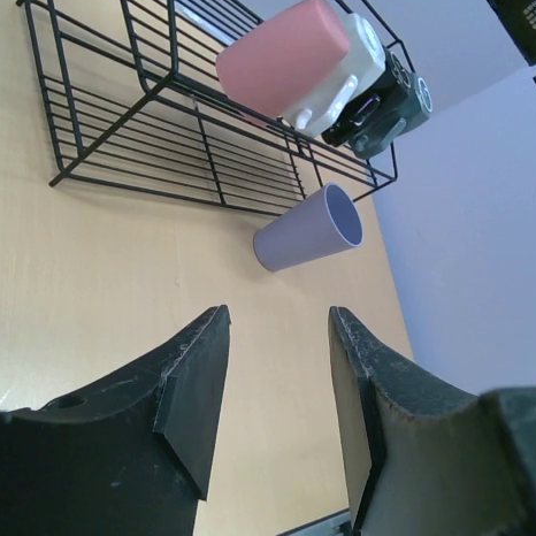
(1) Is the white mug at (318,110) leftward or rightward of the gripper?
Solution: right
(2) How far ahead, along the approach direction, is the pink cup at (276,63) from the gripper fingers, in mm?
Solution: 292mm
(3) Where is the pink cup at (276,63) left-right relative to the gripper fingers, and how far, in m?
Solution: left by 0.010m
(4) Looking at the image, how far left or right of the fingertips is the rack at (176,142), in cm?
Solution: left by 13.8cm
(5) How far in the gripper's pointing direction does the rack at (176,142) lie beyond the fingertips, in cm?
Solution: 37.7cm
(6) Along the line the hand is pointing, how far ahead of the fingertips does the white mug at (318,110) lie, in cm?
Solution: 32.7cm
